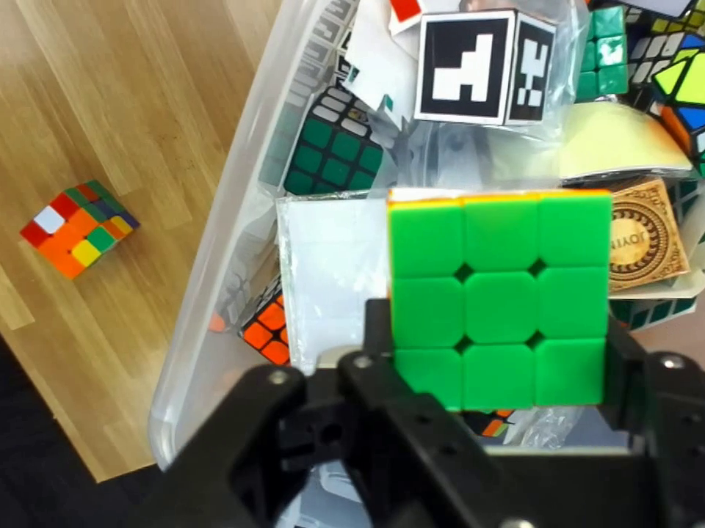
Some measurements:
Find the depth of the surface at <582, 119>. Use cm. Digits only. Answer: 33.5
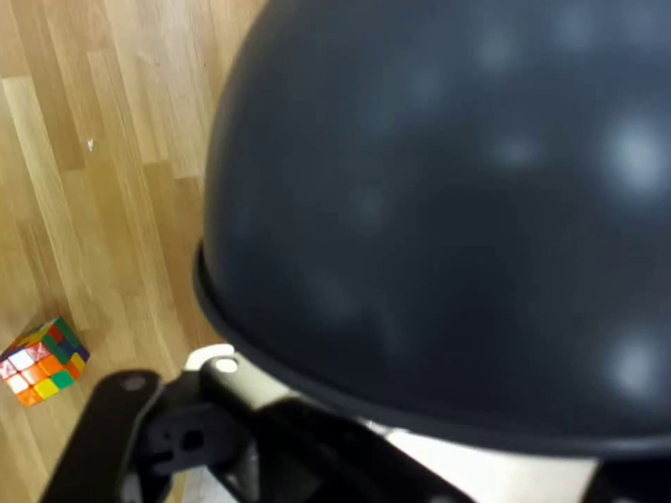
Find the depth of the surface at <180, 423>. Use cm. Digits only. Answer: 11.0
